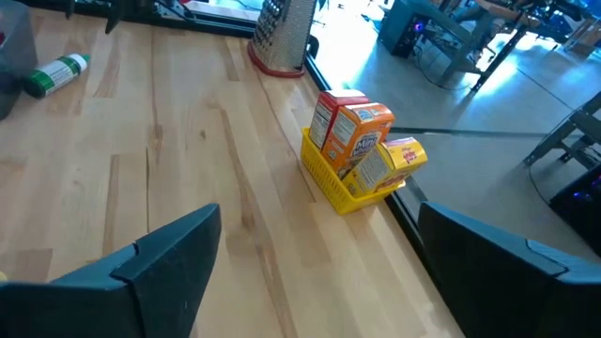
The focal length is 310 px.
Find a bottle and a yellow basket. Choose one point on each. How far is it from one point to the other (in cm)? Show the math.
Bottle: pixel (53, 75), depth ≈ 44.5 cm
Yellow basket: pixel (345, 203), depth ≈ 43.8 cm
Offset in the image plane ≈ 46.6 cm
Depth offset = 44.5 - 43.8 = 0.7 cm
Straight-line distance = sqrt(offset in the image plane^2 + depth offset^2) = sqrt(46.6^2 + 0.7^2) = 46.6 cm
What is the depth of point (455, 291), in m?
0.088
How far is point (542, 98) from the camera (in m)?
3.761
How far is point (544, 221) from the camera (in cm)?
207.6
